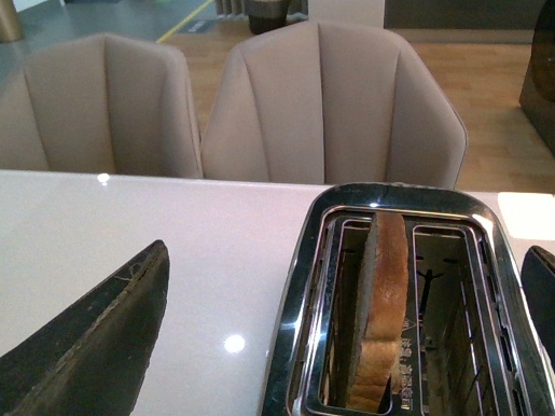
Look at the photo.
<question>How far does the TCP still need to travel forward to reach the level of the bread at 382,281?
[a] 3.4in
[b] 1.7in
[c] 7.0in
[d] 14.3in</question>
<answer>a</answer>
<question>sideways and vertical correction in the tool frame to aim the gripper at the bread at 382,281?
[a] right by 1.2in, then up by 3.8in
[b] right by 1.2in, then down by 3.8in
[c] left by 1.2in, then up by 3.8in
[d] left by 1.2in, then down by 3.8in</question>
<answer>b</answer>
